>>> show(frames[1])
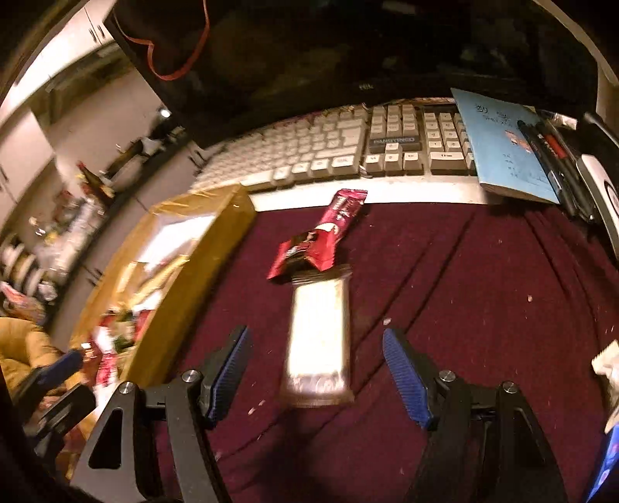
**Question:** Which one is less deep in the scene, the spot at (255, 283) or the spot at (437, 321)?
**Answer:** the spot at (437, 321)

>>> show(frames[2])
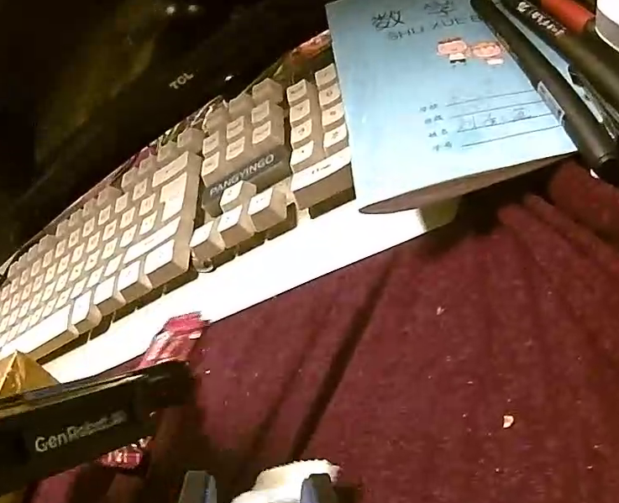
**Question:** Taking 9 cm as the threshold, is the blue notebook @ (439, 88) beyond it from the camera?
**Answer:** yep

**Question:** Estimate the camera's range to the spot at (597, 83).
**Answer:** 15.6 cm

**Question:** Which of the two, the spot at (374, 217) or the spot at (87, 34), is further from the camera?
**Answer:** the spot at (87, 34)

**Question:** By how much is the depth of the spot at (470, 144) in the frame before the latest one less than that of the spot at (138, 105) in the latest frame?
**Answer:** 19.6 cm

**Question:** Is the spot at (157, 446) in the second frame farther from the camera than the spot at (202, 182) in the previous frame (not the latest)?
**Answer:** nope

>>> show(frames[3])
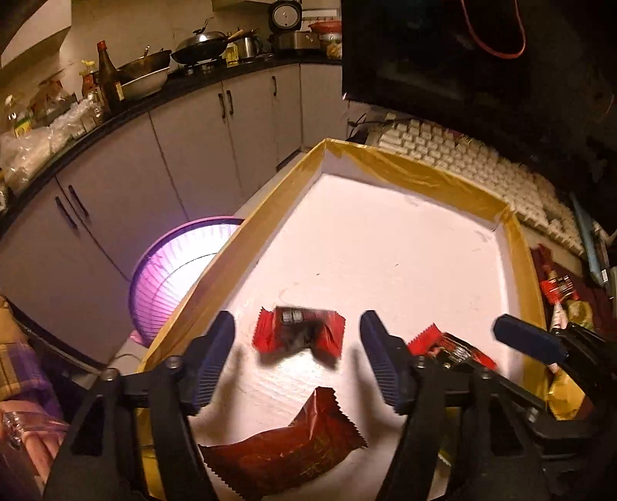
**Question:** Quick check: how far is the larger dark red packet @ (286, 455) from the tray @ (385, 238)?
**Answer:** 17.7 cm

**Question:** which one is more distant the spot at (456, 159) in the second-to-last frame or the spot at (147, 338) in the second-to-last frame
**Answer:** the spot at (147, 338) in the second-to-last frame

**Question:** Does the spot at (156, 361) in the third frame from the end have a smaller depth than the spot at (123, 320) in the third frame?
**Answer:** yep

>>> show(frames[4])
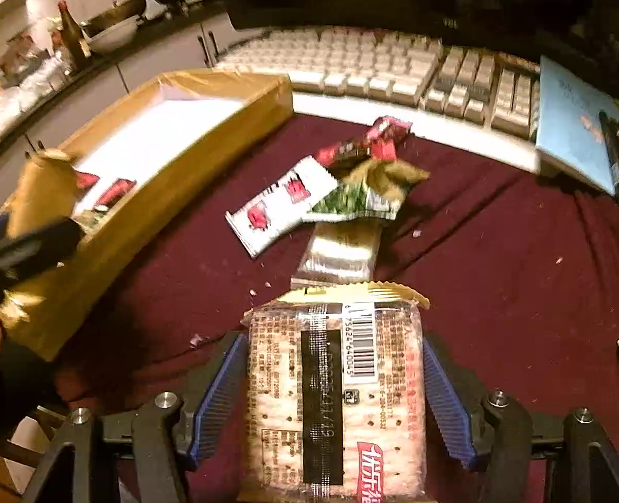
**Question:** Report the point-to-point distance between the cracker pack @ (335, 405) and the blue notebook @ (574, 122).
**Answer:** 29.3 cm

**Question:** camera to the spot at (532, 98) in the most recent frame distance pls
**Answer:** 22.6 cm

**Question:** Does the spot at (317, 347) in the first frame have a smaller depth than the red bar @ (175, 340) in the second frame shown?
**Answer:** yep

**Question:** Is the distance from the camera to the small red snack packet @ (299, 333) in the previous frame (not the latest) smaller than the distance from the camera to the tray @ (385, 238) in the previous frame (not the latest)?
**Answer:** yep

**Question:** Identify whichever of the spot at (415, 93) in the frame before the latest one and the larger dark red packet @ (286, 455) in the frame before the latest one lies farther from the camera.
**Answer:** the spot at (415, 93) in the frame before the latest one

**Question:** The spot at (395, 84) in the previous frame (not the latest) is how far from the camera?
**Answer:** 27.5 cm

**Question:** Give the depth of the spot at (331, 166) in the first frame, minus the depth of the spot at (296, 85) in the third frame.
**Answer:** -102.2 cm

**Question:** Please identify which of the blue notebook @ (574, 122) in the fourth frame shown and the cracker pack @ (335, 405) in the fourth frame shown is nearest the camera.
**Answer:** the cracker pack

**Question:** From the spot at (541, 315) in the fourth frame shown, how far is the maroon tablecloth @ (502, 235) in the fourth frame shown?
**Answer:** 5.8 cm

